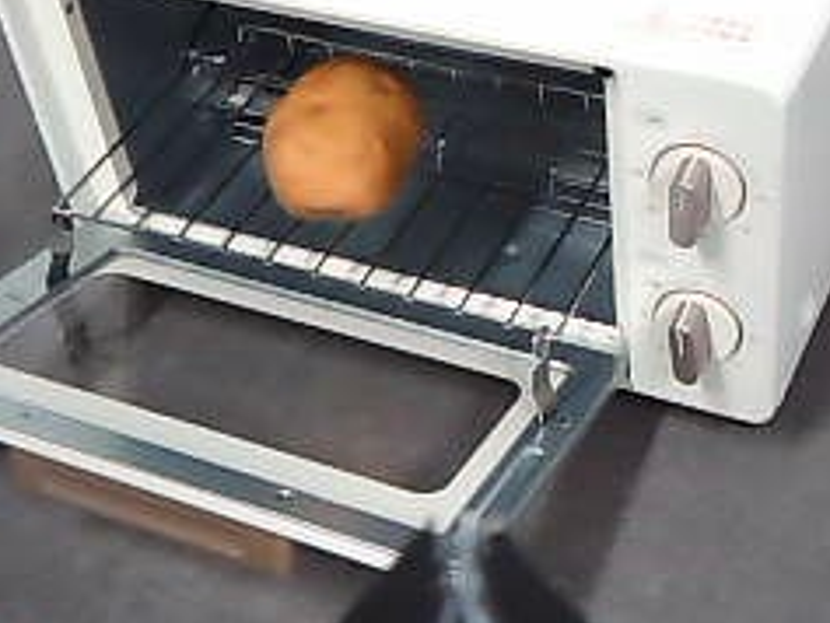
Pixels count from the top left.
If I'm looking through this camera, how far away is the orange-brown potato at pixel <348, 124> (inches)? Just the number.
26.5
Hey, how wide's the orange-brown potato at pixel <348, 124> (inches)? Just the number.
2.7
